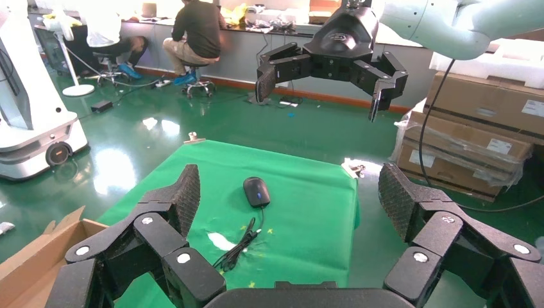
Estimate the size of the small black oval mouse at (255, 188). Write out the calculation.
Real span ≈ 9.0 cm
Edge pixels: (251, 177), (262, 208)
Apparent span = √((262 − 251)² + (208 − 177)²) = 33 px
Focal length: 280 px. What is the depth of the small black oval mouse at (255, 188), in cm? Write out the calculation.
Distance from the camera = focal length × real span / apparent span = 280 × 9.0 / 33 = 76.4 cm
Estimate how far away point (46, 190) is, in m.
1.752
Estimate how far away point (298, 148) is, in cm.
232.2
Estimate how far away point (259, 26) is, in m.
3.014
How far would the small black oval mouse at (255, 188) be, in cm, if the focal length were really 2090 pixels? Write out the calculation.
Distance from the camera = focal length × real span / apparent span = 2090 × 9.0 / 33 = 570.0 cm
